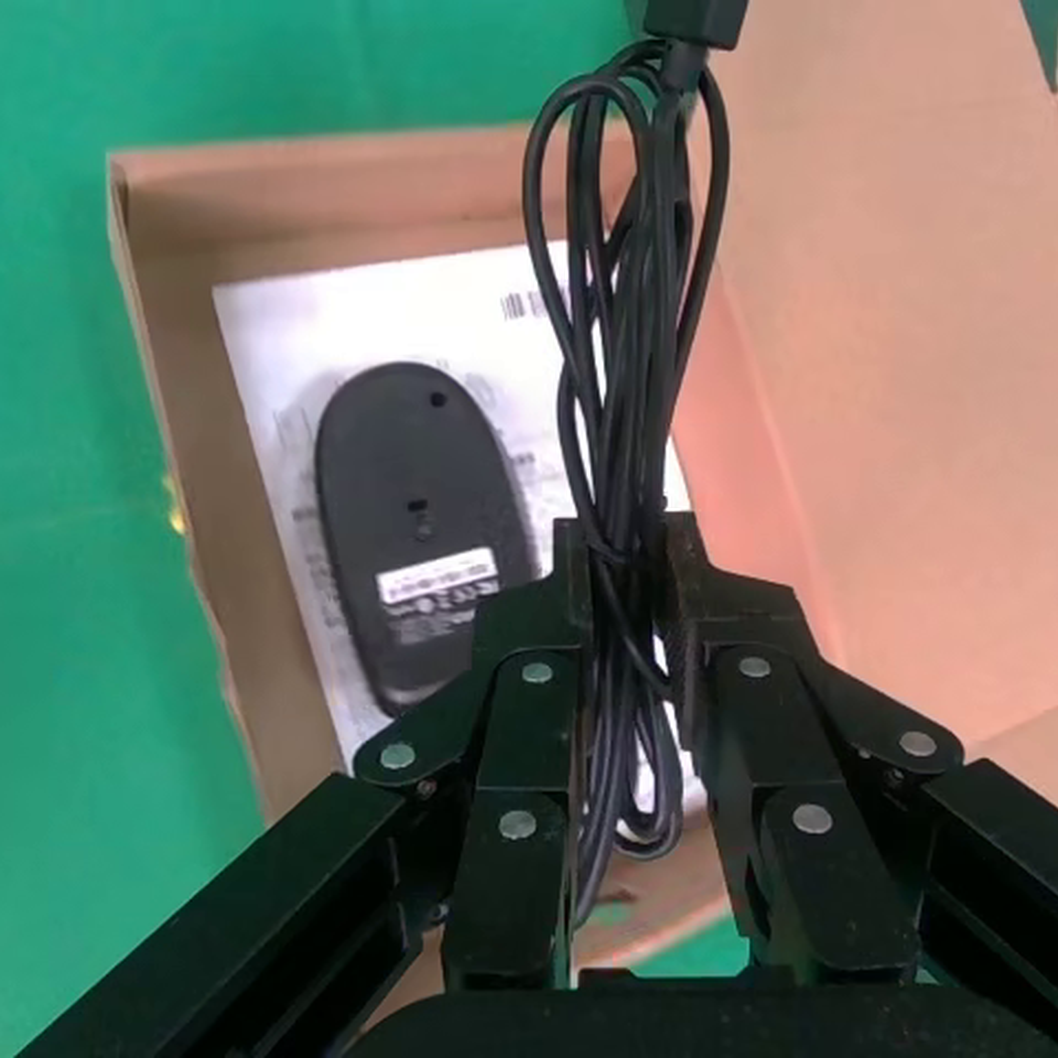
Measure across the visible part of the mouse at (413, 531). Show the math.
True span ~ 6.5 cm
Edges: (328, 560), (519, 497)
Span in the image = sqrt((519 - 328)**2 + (560 - 497)**2) = 201 px
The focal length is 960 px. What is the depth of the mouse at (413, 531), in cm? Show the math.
Depth = focal length * true span / span in the image = 960 * 6.5 / 201 = 31.0 cm
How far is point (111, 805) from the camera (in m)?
0.275
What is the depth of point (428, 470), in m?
0.308
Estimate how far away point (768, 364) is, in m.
0.341
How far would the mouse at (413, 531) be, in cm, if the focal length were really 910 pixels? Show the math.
Depth = focal length * true span / span in the image = 910 * 6.5 / 201 = 29.4 cm
